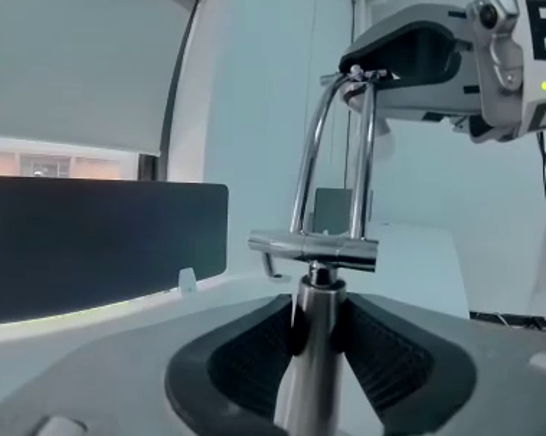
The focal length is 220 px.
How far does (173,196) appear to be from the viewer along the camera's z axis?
0.463m

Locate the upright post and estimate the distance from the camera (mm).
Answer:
[316,392], 107 mm

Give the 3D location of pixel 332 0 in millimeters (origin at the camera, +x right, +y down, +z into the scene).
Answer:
(303, -1402, 964)

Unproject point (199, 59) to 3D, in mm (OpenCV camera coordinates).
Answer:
(-263, -499, 603)

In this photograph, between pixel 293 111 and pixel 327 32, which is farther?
pixel 327 32

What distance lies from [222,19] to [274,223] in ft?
2.428

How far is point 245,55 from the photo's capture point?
24.39 inches

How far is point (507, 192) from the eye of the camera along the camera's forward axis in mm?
946

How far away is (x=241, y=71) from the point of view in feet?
2.046

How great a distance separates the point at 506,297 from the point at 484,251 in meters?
0.427

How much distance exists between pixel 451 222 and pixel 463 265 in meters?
0.339

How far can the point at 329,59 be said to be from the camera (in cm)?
103.1

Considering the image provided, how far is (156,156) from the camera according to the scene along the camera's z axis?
27.86 inches

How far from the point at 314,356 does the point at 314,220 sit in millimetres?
811

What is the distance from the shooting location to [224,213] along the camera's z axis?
0.566 meters

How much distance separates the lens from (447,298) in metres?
0.444

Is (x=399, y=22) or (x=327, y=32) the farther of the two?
(x=327, y=32)

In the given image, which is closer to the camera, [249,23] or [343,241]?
[343,241]
